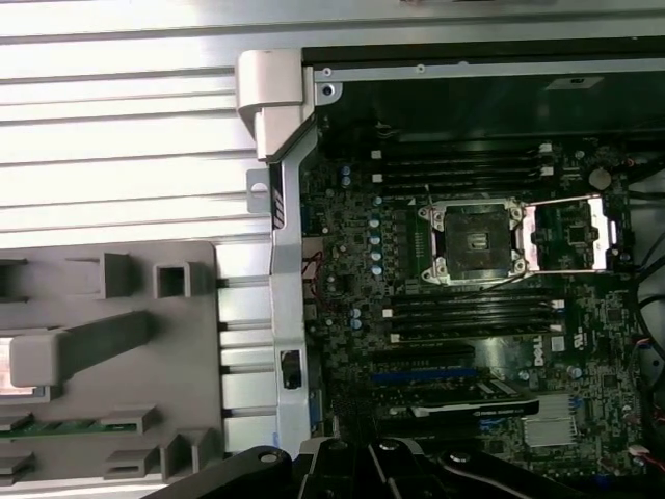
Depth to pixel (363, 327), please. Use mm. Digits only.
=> 361
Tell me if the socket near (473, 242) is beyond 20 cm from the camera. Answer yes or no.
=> yes
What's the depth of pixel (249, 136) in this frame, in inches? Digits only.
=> 15.2
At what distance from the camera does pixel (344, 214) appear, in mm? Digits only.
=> 364
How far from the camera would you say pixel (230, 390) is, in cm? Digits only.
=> 37.6
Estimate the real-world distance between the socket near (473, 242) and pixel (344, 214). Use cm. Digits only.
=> 11.6
